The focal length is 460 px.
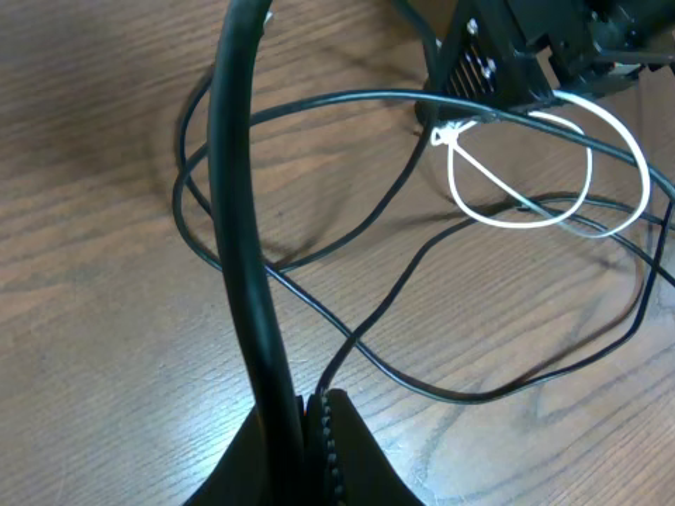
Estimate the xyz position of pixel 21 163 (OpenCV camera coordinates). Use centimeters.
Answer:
(-18.1, -5.1, 24.7)

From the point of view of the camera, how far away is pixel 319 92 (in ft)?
1.000

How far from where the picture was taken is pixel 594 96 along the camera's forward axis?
22.5 centimetres

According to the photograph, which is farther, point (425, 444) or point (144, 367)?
point (425, 444)

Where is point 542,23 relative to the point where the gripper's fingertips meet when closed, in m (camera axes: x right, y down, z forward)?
(0.094, -0.131, 0.103)

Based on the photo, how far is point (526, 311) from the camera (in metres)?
0.339

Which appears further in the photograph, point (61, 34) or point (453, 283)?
point (453, 283)

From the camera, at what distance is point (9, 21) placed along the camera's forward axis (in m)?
0.250

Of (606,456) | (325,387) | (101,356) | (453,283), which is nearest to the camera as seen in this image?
(101,356)

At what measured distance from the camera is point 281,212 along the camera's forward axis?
0.290 metres

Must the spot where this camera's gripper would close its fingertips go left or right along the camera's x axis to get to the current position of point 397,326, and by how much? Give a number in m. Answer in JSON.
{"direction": "right", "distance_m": 0.047}

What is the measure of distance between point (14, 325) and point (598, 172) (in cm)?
41.5

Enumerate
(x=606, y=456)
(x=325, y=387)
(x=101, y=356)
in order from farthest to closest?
(x=606, y=456) > (x=325, y=387) > (x=101, y=356)

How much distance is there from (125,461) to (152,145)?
0.610ft

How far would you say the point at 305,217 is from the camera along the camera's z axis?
295 mm

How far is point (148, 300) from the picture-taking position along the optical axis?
26.2 cm

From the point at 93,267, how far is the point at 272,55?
17.5 centimetres

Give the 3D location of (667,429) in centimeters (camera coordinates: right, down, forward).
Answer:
(25.3, 13.6, 36.8)

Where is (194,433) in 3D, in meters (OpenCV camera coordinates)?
(-0.085, 0.107, 0.264)

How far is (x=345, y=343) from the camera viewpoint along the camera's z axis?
29.6 cm

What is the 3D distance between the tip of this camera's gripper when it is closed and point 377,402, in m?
0.217

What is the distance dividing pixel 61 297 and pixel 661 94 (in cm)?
47.4

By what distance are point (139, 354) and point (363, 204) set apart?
0.168m

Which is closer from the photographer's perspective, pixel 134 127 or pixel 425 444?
pixel 134 127

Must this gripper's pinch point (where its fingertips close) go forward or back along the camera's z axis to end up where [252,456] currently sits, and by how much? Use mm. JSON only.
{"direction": "back", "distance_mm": 29}

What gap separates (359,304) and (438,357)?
6.7 centimetres

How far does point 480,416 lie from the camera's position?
0.321m
